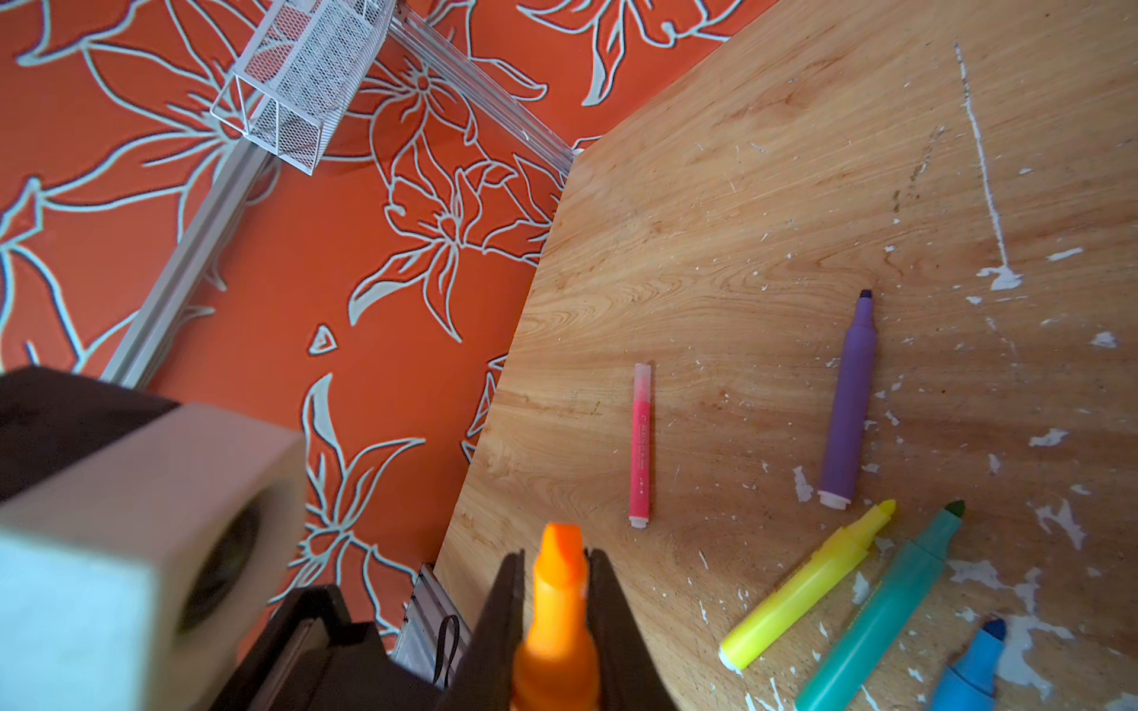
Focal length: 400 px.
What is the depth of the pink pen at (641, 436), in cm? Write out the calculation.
True span ≈ 13.6 cm
Edges: (639, 528), (643, 362)
Span in the image = √((643 − 639)² + (528 − 362)²) = 166 px
Depth = focal length × true span / span in the image = 400 × 13.6 / 166 = 32.8 cm
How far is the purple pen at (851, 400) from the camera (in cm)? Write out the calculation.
True span ≈ 12.4 cm
Edges: (833, 509), (870, 290)
Span in the image = √((870 − 833)² + (509 − 290)²) = 222 px
Depth = focal length × true span / span in the image = 400 × 12.4 / 222 = 22.3 cm
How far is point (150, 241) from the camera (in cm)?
47.3
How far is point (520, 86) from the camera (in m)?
0.700
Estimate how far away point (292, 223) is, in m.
0.554
